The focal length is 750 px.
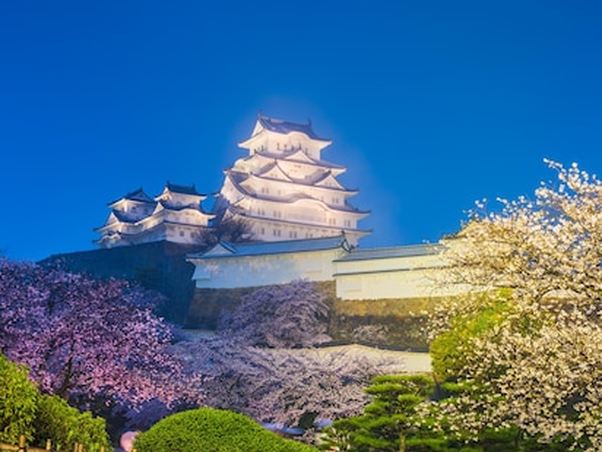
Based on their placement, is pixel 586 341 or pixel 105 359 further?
pixel 105 359

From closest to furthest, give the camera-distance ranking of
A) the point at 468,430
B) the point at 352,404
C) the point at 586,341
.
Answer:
1. the point at 586,341
2. the point at 468,430
3. the point at 352,404

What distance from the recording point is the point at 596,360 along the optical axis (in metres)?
12.1

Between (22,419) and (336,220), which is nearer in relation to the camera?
(22,419)

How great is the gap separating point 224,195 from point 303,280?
25.2 metres

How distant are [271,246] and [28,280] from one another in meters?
17.8

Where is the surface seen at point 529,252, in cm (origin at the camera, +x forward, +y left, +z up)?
(1377, -429, -49)

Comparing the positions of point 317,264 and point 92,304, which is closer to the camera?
point 92,304

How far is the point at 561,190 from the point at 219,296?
33283mm

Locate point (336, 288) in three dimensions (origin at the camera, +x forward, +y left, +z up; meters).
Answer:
(41.48, -2.00, -3.49)

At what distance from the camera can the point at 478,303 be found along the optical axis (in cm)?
1677

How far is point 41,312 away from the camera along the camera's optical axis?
23428mm

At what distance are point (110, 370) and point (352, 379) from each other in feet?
41.4

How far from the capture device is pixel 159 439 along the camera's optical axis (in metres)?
8.43

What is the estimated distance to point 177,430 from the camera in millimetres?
8404

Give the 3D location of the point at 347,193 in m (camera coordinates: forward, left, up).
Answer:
(63.89, -3.95, 2.74)

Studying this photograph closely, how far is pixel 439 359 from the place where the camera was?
2526 centimetres

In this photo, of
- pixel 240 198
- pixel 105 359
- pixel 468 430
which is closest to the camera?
pixel 468 430

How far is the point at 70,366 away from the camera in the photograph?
65.2ft

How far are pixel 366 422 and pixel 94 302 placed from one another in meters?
9.00

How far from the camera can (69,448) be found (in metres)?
8.82

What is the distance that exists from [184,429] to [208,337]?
33757mm

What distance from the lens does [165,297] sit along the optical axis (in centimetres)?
4845
